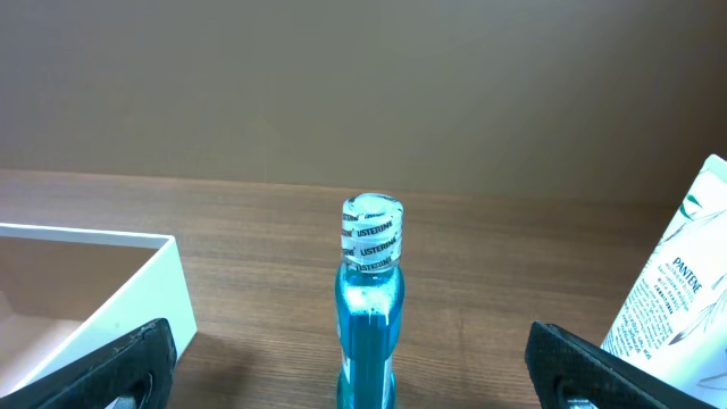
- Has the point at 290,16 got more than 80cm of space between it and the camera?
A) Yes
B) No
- B
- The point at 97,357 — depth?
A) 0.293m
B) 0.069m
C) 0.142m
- B
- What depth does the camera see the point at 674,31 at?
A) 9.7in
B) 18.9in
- B
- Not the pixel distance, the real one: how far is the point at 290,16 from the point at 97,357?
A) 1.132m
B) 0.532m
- B
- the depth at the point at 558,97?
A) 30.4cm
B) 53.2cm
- B
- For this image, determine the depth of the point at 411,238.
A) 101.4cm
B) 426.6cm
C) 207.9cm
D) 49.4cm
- D
